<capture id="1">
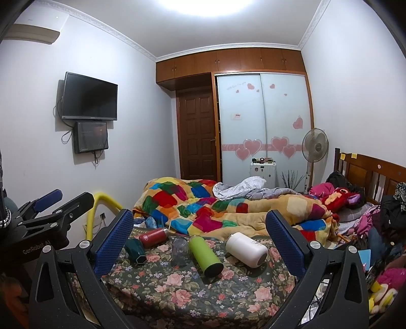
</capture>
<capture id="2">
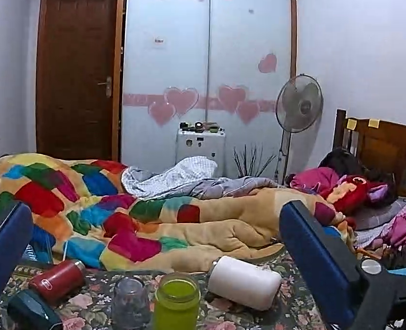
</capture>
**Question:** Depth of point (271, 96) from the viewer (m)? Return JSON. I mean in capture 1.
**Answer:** {"answer_m": 2.01}

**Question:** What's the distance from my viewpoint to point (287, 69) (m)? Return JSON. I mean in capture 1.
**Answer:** {"answer_m": 1.82}

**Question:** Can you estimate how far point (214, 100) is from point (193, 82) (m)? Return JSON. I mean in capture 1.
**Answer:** {"answer_m": 0.72}

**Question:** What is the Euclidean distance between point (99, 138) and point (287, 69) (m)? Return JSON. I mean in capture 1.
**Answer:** {"answer_m": 2.73}

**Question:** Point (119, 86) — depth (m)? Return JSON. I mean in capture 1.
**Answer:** {"answer_m": 1.61}

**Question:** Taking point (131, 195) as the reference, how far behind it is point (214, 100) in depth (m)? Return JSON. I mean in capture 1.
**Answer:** {"answer_m": 0.34}

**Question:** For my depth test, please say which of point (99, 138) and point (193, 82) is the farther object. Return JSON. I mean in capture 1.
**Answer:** {"answer": "point (193, 82)"}

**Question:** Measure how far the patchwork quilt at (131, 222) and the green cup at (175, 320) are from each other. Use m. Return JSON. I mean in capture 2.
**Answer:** {"answer_m": 0.65}

